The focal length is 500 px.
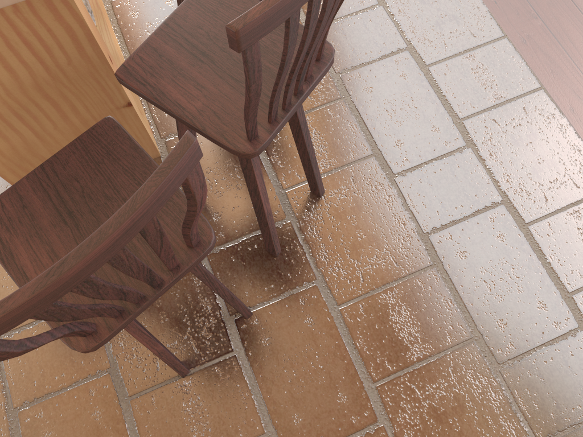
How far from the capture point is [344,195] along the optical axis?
2048 mm

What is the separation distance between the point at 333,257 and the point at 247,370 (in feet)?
1.73

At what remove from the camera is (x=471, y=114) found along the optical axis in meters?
2.17

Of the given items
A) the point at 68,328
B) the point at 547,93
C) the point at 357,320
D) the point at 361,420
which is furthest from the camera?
the point at 547,93

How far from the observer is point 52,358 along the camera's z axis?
1.84 m

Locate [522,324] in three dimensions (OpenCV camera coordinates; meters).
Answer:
(0.85, 0.39, 1.86)

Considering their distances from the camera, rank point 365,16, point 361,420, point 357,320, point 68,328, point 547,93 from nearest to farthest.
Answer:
point 68,328 < point 361,420 < point 357,320 < point 547,93 < point 365,16

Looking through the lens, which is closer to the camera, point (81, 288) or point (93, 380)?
point (81, 288)

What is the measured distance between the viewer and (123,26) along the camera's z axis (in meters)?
2.36

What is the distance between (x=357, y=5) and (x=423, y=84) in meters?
0.52

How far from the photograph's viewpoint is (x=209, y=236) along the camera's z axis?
109 cm

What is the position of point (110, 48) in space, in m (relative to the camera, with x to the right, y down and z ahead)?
(-0.74, -0.69, 2.06)

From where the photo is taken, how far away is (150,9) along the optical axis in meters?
2.39

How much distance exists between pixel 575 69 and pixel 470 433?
1.62 m

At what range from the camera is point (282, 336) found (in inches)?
73.2

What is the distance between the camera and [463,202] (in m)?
2.03

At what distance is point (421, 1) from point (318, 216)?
119cm

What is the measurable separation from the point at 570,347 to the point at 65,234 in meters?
1.73

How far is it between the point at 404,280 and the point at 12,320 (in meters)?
1.53

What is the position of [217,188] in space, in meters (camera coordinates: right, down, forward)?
(-0.30, -0.12, 2.06)

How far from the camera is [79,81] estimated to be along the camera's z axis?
156 cm

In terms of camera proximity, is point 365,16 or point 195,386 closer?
point 195,386
